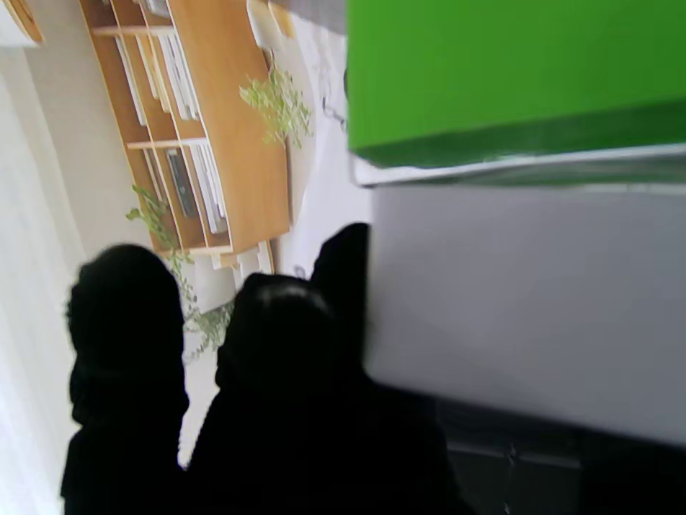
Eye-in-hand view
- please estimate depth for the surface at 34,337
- The depth is 29.4 centimeters.
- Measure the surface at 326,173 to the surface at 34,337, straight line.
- About 52.6 centimeters, straight-line.
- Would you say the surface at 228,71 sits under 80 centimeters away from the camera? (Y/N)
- Y
